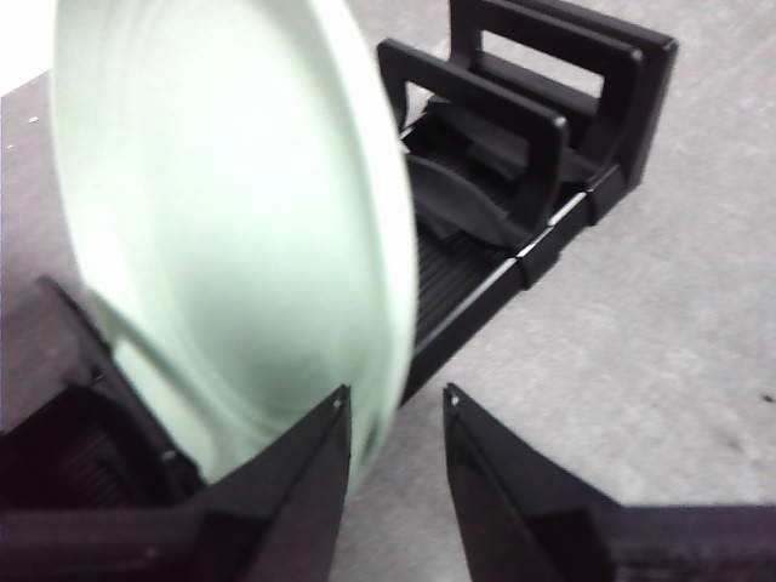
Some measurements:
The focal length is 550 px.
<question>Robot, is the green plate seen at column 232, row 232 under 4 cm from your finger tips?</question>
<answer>no</answer>
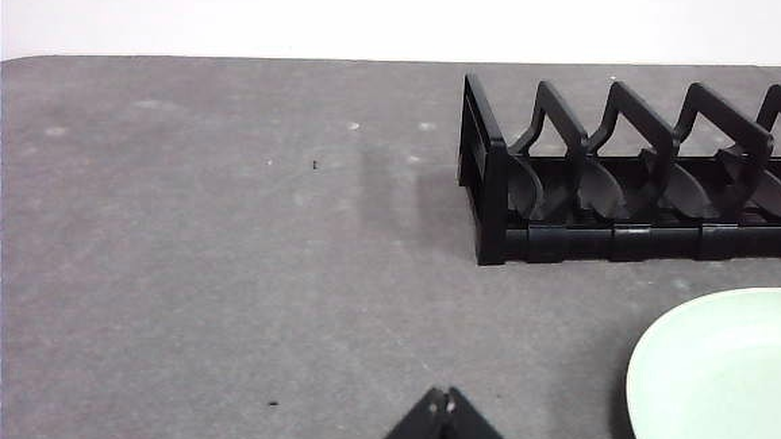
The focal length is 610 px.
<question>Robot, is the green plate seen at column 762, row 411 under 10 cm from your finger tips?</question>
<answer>no</answer>
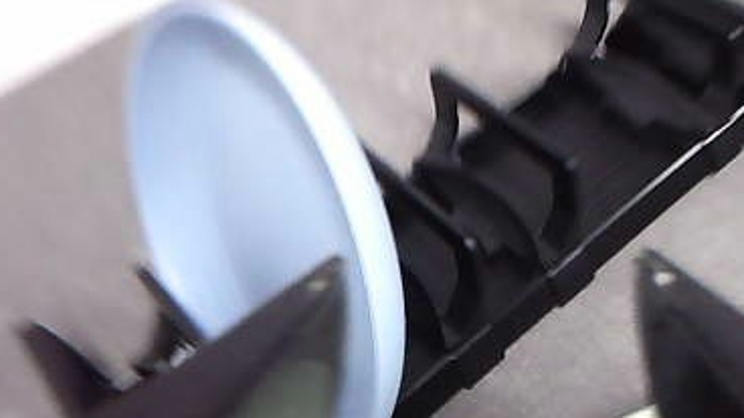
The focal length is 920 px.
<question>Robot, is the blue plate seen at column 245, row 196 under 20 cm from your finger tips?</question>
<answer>no</answer>
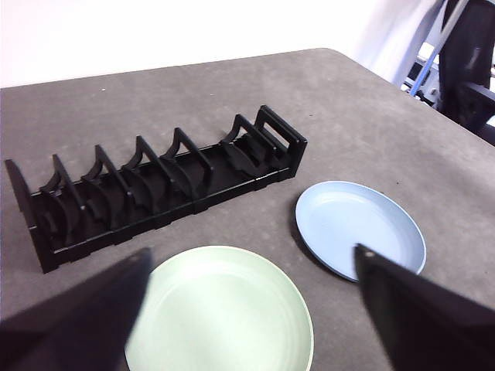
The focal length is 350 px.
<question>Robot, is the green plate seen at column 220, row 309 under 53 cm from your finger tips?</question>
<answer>yes</answer>
